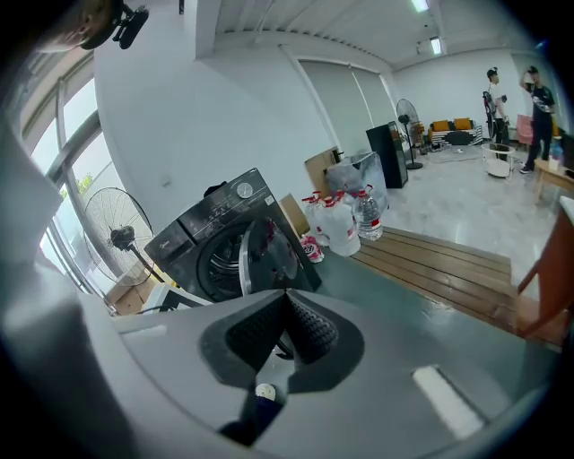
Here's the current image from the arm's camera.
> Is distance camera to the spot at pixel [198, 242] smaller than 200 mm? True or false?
False
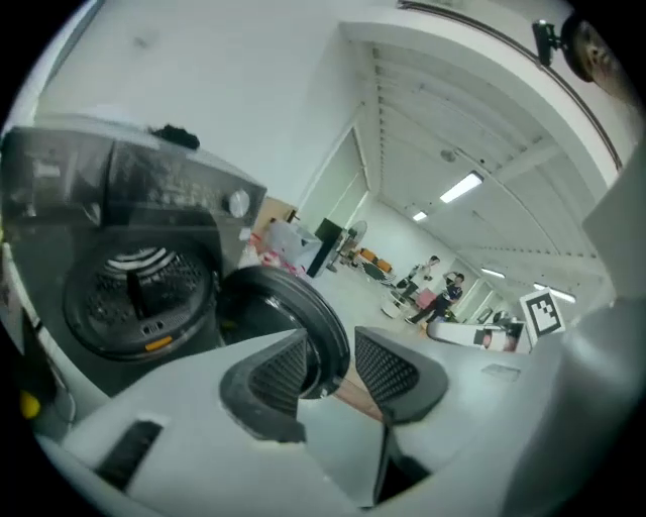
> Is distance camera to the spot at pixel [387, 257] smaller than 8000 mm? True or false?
True
